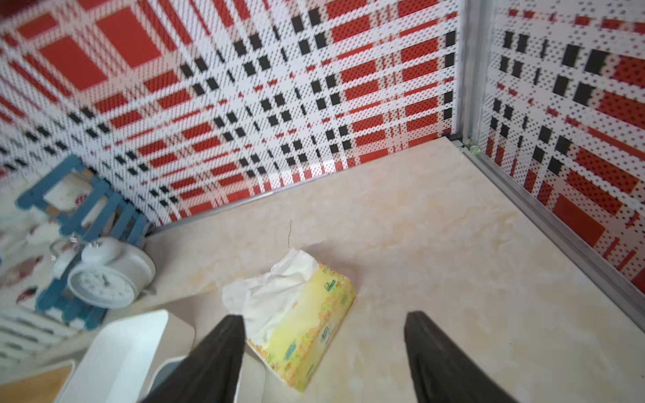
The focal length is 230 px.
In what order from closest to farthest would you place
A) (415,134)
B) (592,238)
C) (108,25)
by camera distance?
(592,238), (108,25), (415,134)

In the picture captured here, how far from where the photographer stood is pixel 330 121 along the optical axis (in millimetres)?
508

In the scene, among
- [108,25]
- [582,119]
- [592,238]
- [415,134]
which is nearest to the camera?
[582,119]

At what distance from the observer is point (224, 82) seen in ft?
1.47

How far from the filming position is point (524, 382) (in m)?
0.23

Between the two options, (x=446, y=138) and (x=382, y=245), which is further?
(x=446, y=138)

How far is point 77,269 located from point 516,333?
23.90 inches

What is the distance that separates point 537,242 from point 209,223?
622mm

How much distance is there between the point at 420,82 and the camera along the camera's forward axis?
46.9 centimetres

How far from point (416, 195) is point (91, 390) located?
56.1 centimetres

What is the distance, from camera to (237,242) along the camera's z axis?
49.0 cm

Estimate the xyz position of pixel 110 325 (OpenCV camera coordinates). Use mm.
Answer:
(-315, 171, 342)

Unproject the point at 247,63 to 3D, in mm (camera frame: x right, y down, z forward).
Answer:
(-140, -240, 432)

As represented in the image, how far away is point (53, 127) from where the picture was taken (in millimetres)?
467

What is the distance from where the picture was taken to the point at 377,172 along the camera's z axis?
1.704 feet

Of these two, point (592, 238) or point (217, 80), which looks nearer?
point (592, 238)

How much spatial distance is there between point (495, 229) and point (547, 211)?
90 millimetres

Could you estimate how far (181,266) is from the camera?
482mm

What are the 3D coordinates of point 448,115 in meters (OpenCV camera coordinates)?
(0.273, -0.174, 0.507)

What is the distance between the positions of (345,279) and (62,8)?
57.6 cm

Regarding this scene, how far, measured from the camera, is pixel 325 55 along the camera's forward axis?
1.417 feet

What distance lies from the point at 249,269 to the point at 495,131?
19.92 inches

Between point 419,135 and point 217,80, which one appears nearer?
point 217,80
